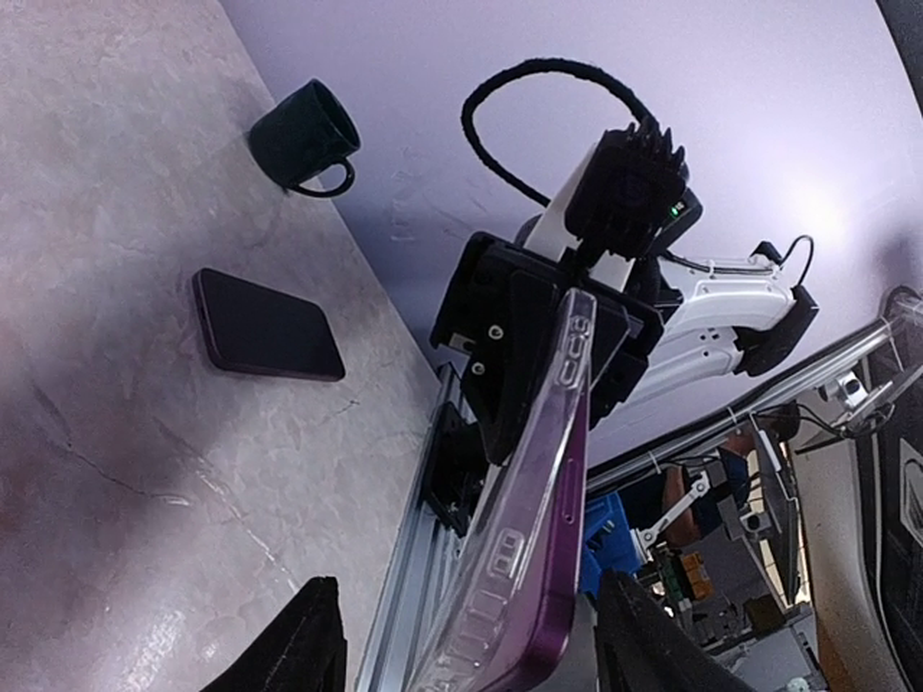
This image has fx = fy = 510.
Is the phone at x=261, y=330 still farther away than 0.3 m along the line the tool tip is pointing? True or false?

false

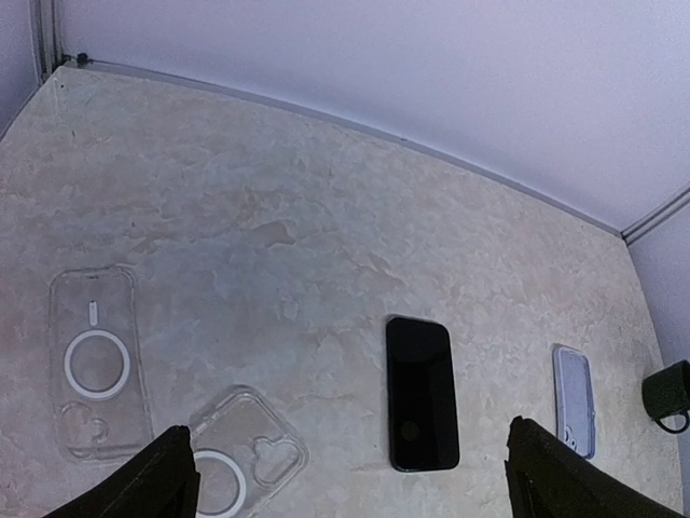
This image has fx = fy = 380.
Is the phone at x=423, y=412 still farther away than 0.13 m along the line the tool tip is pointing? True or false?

true

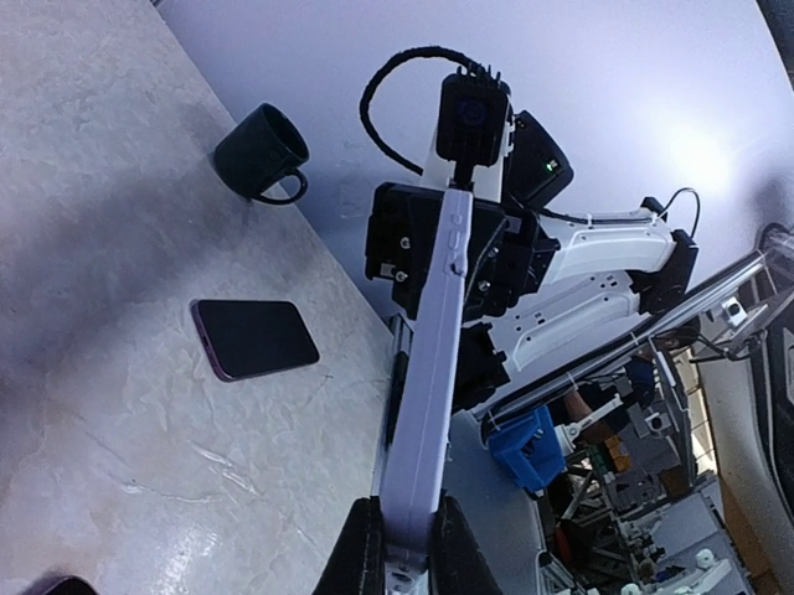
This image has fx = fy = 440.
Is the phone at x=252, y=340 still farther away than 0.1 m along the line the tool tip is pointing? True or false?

true

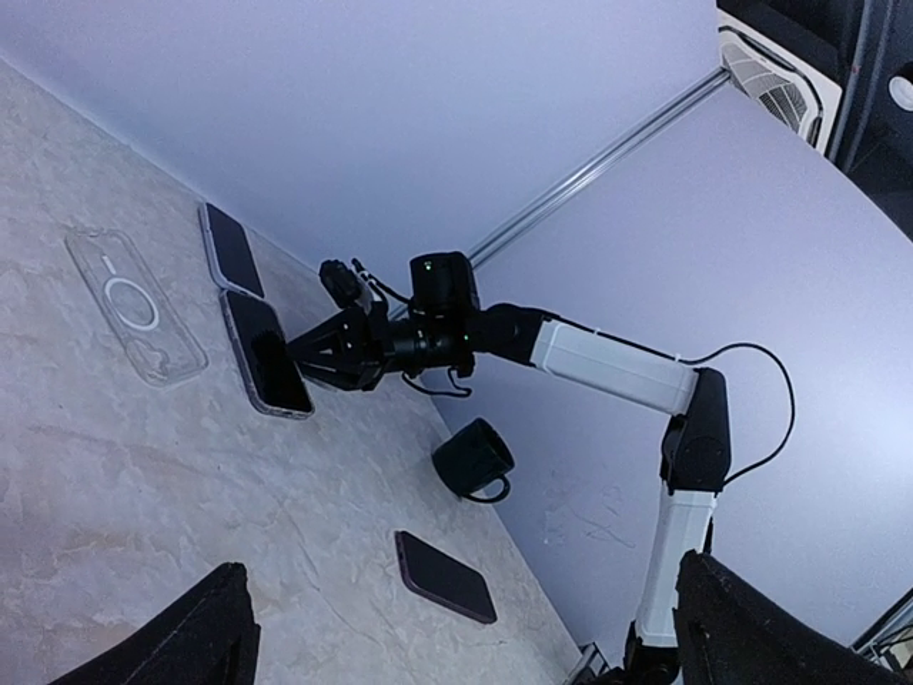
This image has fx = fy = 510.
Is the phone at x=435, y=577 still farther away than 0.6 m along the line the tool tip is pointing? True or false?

false

